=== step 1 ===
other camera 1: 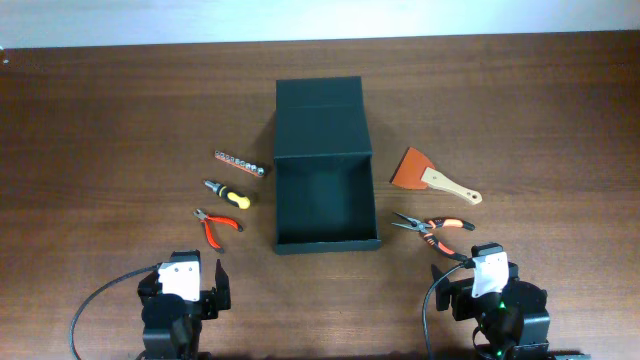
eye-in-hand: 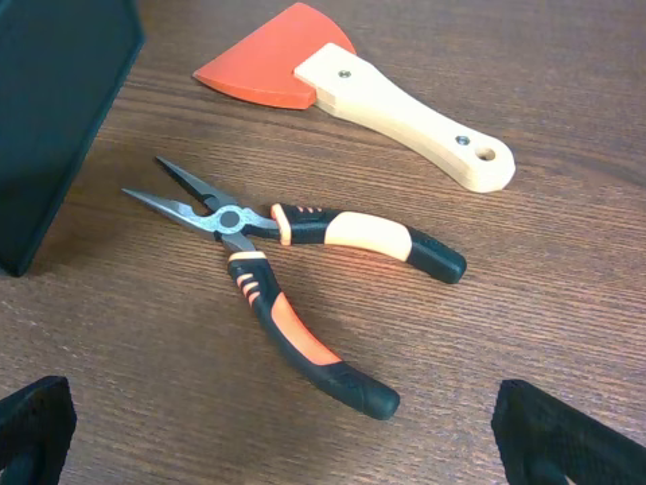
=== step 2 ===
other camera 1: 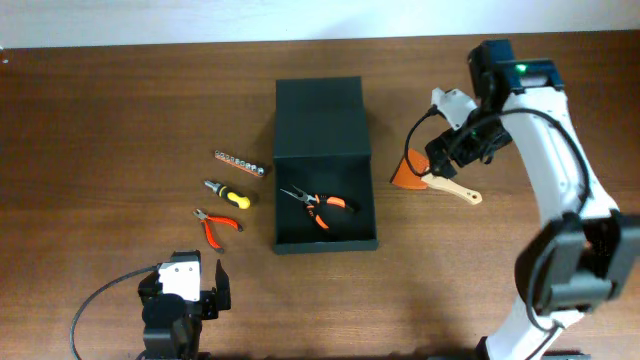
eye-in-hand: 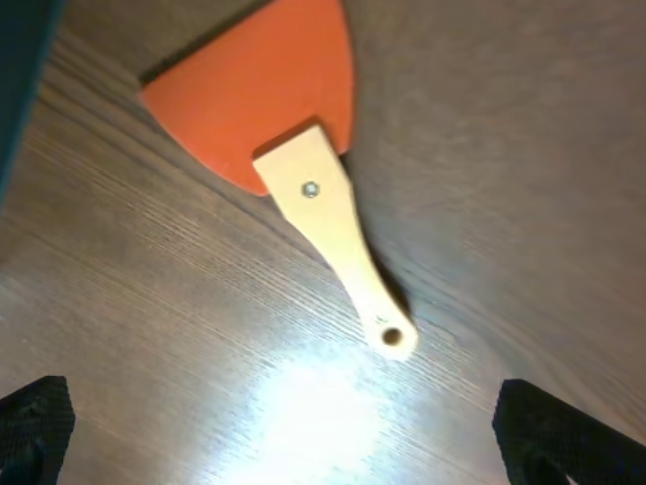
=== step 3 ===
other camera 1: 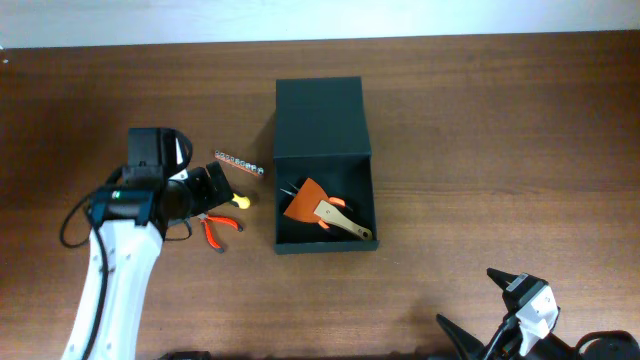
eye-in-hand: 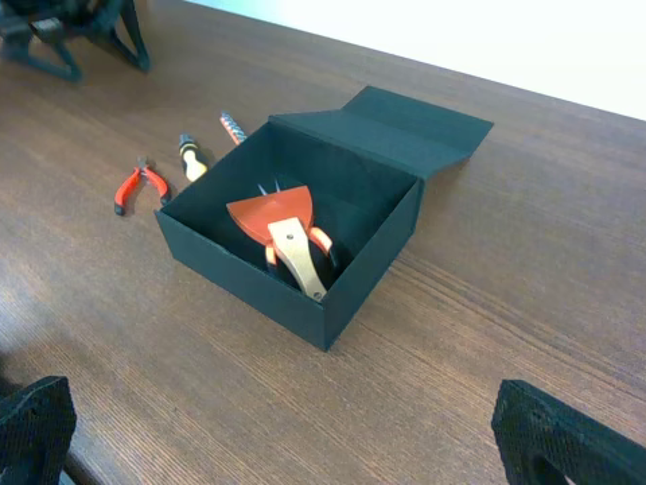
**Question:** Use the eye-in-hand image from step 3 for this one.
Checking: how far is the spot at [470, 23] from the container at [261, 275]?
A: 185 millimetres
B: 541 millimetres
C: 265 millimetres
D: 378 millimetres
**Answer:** B

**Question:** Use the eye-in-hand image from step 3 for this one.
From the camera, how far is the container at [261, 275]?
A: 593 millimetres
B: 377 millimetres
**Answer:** B

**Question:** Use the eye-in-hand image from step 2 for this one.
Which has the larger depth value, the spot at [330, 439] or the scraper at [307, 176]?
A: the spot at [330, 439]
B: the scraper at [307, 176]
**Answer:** A

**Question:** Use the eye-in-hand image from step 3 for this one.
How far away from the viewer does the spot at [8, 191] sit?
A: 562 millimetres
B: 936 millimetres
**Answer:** A

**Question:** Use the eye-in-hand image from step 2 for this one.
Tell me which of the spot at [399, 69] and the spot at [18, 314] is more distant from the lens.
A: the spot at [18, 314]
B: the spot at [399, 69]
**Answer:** A

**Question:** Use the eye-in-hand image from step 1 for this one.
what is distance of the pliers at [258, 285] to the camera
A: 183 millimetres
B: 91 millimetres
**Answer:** A

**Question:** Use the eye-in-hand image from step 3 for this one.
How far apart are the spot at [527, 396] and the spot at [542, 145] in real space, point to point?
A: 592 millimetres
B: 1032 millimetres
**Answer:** A

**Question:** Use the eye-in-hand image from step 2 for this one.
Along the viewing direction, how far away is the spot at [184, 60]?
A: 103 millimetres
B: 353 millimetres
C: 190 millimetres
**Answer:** C

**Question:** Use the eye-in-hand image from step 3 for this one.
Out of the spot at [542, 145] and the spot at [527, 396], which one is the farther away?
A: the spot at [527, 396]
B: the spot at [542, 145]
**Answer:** B

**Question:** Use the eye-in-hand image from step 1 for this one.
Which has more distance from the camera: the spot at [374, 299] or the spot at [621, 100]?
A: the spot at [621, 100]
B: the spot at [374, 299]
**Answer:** A

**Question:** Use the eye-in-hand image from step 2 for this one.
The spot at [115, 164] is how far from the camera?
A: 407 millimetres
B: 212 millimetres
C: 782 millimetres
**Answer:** B

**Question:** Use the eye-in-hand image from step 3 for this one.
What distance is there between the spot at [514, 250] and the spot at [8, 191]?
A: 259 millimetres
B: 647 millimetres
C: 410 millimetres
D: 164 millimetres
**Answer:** B

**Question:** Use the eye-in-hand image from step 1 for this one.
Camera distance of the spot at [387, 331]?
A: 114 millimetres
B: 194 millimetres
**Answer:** B

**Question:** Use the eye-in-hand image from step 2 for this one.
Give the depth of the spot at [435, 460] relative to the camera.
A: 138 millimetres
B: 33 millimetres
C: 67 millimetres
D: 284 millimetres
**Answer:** D

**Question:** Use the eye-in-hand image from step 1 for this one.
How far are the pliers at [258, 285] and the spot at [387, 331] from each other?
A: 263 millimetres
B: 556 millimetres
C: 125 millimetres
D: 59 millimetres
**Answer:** D

